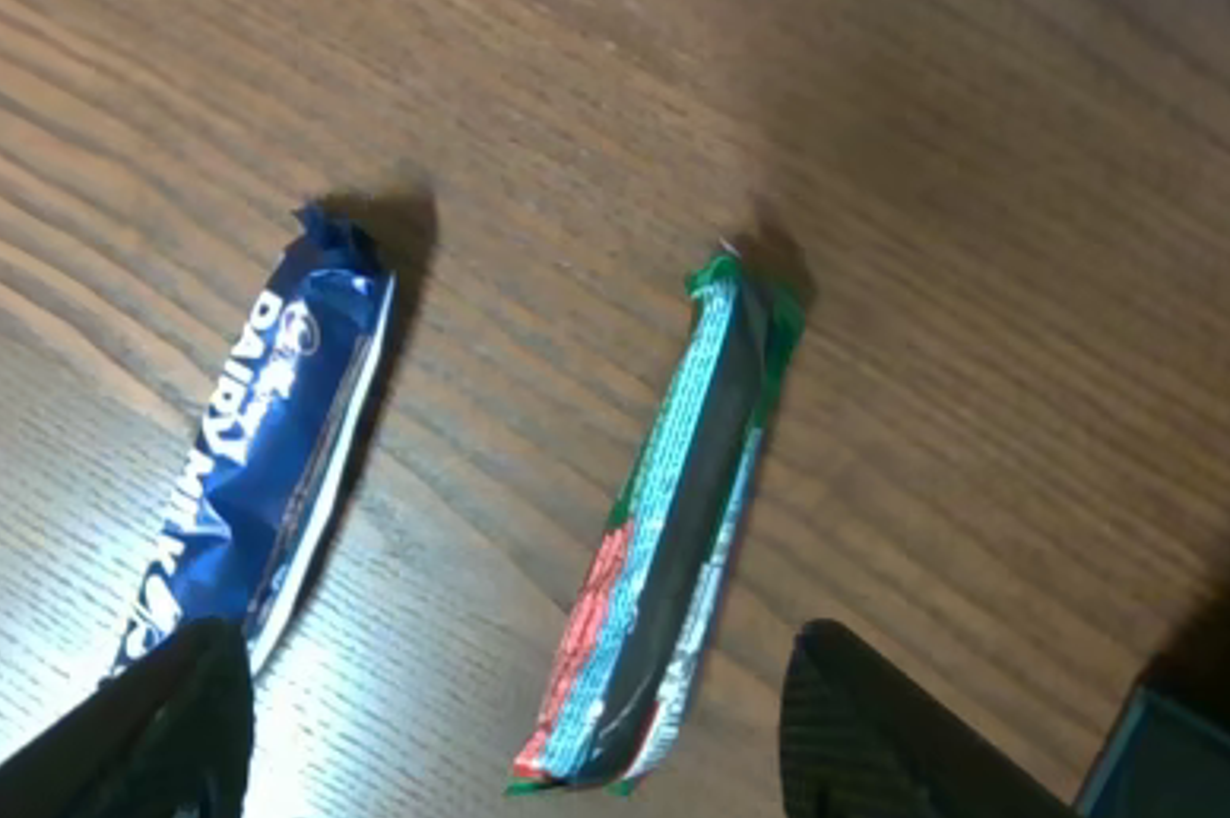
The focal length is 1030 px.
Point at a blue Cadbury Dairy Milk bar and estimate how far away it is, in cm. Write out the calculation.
Pixel: (252, 499)
Edges: (198, 434), (339, 492)
Span in the image = √((339 - 198)² + (492 - 434)²) = 152 px
Actual span ≈ 3.7 cm
Depth = focal length · actual span / span in the image = 1030 · 3.7 / 152 = 25.1 cm
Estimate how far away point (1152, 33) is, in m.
0.26
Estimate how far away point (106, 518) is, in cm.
27.3
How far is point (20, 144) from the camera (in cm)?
27.7
